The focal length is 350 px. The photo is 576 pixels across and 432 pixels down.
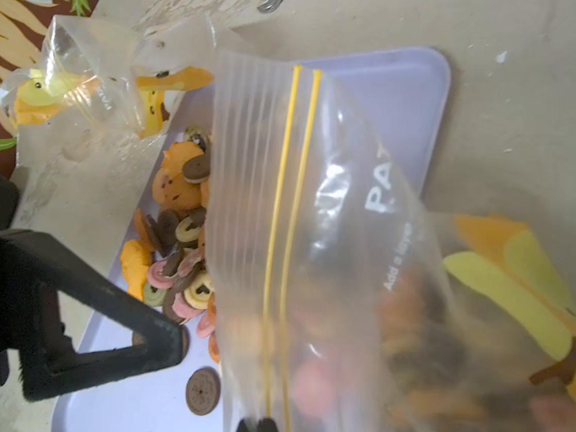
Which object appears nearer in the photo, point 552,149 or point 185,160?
point 552,149

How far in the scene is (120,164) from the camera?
1.390 feet

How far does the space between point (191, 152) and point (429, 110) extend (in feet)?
0.648

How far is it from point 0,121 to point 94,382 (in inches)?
27.38

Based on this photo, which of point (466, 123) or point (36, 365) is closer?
point (36, 365)

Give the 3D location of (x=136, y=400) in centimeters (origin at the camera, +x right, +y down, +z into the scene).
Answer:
(-12.9, 14.7, 27.5)

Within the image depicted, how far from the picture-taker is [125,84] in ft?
0.855

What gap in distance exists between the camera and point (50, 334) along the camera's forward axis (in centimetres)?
13.2

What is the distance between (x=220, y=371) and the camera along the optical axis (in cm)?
24.6

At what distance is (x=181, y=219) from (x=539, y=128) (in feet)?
0.861

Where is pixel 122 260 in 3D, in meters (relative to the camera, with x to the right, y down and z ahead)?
(-0.165, 0.041, 0.327)

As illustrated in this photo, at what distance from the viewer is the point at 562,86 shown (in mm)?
229

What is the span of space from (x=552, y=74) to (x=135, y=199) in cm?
36.9

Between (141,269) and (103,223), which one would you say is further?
(103,223)

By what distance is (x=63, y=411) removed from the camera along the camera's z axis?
1.006ft

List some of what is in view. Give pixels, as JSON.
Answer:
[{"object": "ziploc bag", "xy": [329, 256]}]

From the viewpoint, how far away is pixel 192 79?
32.9 cm

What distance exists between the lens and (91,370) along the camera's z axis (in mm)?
129
